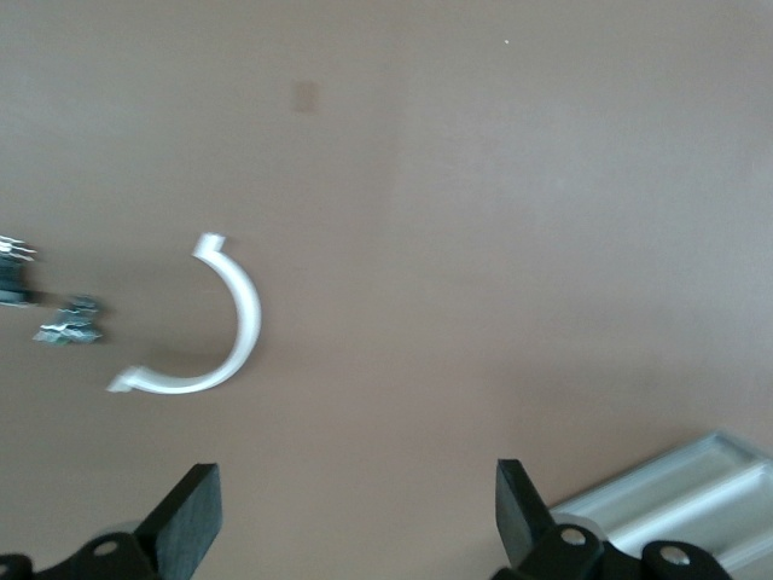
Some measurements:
How far is the white curved strip displaced sideways from the gripper fingers? Use millimeters. Roughly is fine.
=> left 258mm
I want to know how far the white curved strip is from the camera. Use millimeters. Roughly is fine.
=> roughly 494mm
